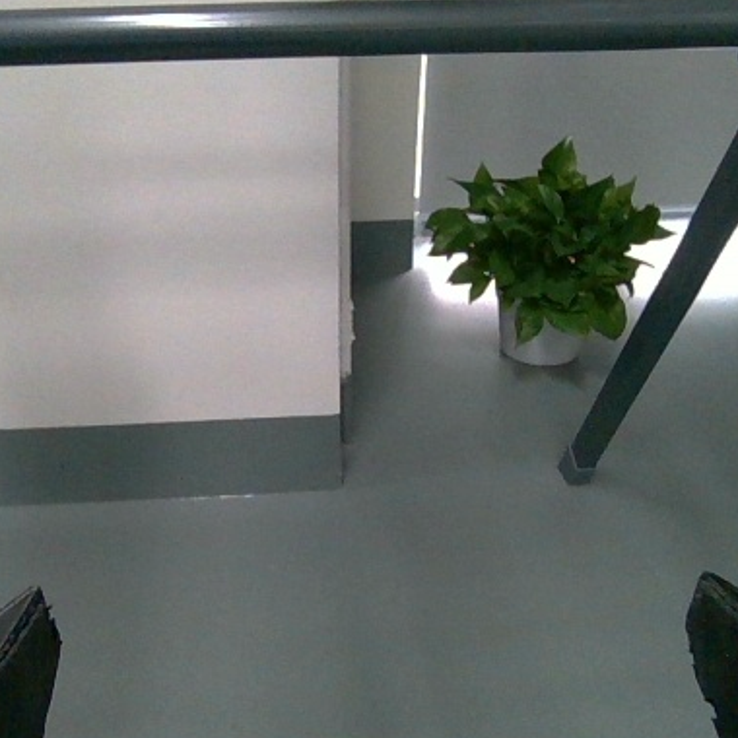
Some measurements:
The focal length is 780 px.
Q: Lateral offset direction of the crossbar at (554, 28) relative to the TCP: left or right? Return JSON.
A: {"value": "right"}
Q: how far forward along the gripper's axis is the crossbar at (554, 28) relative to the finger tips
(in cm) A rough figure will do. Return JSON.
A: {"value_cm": 36}
